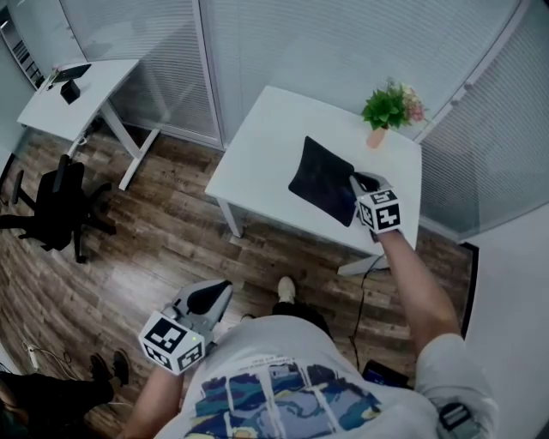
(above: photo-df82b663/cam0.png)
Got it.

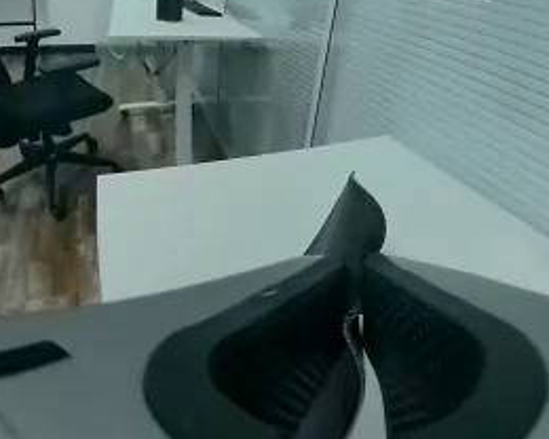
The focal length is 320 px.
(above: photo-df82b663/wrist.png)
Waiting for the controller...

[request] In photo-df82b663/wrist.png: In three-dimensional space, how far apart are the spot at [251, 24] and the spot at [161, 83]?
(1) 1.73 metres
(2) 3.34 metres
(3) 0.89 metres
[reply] 1
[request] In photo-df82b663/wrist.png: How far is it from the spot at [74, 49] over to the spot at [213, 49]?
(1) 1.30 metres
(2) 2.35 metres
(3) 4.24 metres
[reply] 2
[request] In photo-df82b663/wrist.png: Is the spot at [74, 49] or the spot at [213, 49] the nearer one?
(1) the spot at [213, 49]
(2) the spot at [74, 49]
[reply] 1
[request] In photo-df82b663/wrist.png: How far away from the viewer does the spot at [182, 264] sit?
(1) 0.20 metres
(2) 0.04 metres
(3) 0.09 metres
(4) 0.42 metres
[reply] 4
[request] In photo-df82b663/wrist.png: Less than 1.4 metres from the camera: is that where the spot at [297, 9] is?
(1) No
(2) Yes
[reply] 2
